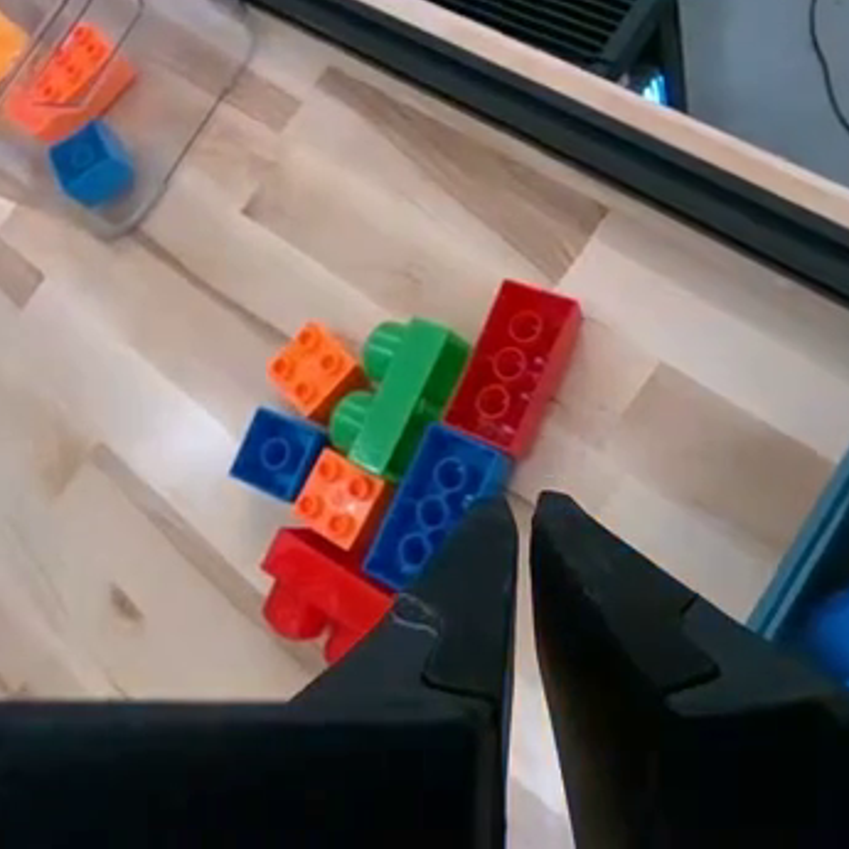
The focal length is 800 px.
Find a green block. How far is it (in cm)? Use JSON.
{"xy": [417, 353], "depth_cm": 31.4}
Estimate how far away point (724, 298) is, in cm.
31.3
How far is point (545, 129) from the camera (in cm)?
34.1
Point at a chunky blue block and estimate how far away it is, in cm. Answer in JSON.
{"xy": [94, 168], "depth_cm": 40.4}
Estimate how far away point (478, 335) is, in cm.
34.2
